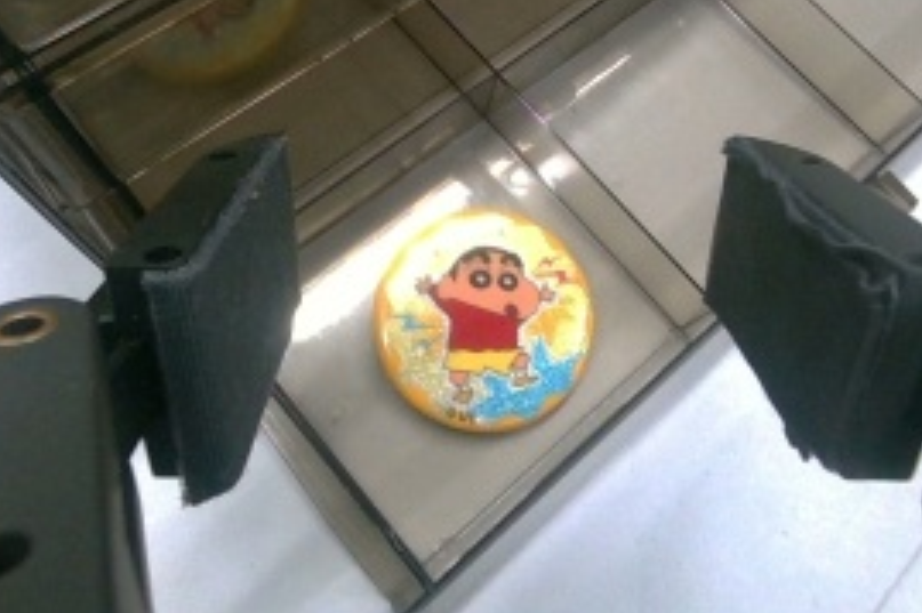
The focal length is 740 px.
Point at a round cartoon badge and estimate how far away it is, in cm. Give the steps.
Pixel: (484, 299)
Edge pixels: (375, 321), (591, 321)
Apparent size = 591 - 375 = 216 px
Physical size ≈ 4.3 cm
Distance from the camera = focal length · physical size / apparent size = 740 · 4.3 / 216 = 14.7 cm
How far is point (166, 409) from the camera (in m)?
0.07
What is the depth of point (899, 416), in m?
0.07
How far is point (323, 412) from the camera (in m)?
0.14
